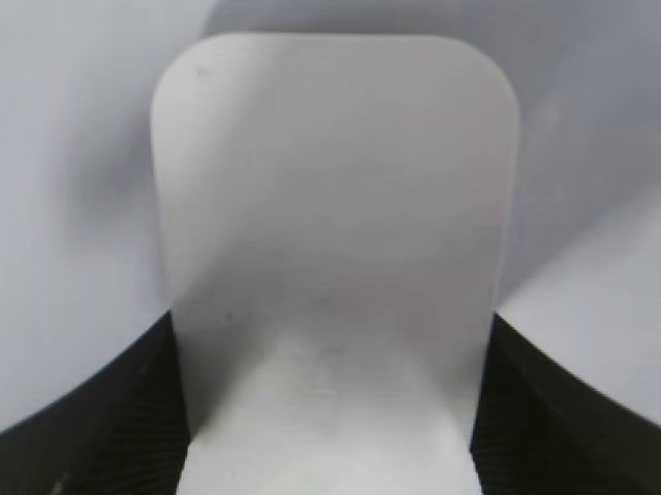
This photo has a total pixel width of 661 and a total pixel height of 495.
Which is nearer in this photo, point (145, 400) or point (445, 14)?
point (145, 400)

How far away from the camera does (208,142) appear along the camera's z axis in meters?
0.085

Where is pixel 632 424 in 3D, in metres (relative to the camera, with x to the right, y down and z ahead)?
(0.041, 0.027, 0.071)

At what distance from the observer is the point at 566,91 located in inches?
5.05

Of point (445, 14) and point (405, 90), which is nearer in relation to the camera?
point (405, 90)

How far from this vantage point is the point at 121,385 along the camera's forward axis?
8.3 centimetres

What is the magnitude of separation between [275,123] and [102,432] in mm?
52

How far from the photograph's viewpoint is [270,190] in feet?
0.286

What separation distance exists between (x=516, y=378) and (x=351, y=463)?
4.2 cm

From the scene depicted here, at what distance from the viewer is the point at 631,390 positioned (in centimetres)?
17.0

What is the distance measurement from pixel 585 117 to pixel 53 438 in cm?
13.3

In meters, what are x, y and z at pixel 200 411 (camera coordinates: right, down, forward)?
(-0.027, 0.037, 0.104)

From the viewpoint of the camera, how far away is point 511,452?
86mm

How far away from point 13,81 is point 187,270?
0.074 meters

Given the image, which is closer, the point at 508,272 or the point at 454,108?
the point at 454,108

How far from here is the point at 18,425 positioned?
73mm

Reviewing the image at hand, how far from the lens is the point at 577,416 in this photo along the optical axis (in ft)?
0.238
